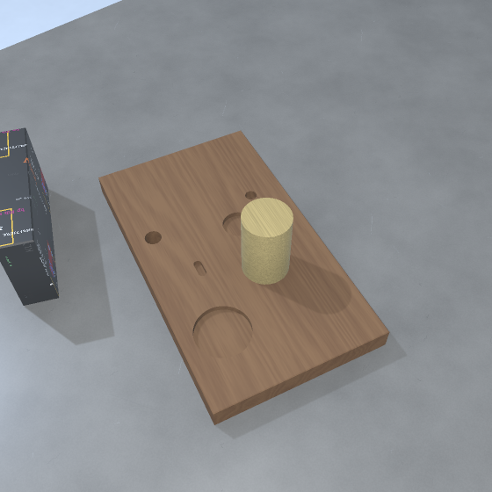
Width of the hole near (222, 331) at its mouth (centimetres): 3.4 cm
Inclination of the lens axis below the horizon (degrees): 52°
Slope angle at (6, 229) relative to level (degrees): 0°
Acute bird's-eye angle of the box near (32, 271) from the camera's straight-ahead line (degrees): 15°
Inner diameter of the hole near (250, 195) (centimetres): 0.8 cm
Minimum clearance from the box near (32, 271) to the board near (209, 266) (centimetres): 3.7 cm
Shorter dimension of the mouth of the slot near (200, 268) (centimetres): 0.5 cm
